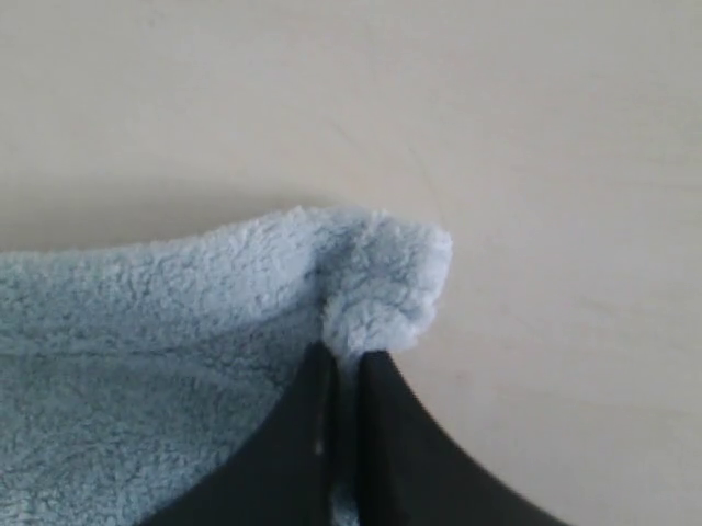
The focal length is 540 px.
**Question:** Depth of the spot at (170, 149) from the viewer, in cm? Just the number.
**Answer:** 12.9

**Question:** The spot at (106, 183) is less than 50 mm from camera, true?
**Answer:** no

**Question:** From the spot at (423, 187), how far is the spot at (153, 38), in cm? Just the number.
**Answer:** 7.5

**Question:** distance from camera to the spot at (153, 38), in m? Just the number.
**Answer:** 0.133

